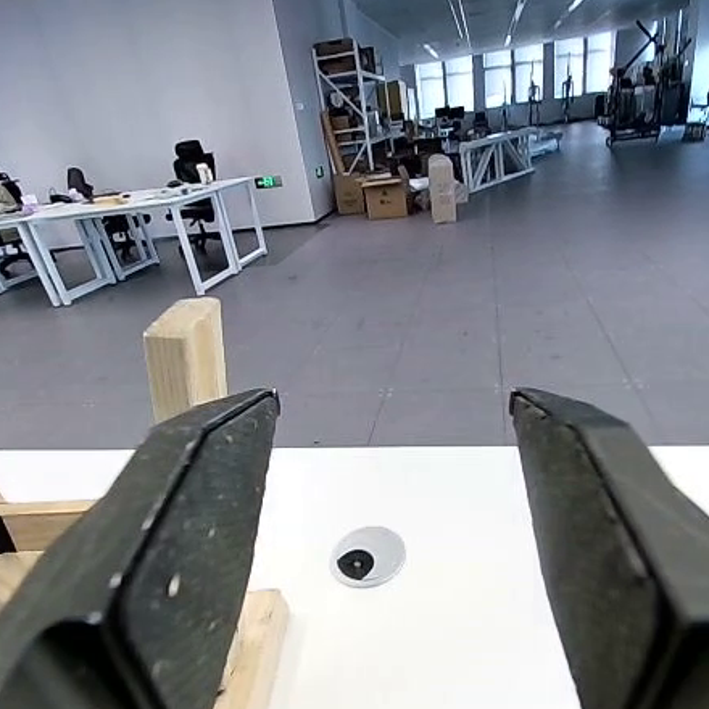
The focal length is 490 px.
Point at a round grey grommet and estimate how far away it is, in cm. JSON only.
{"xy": [366, 559], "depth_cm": 38.0}
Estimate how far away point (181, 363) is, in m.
0.196
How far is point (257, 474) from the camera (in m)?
0.089
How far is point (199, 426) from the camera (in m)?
0.074
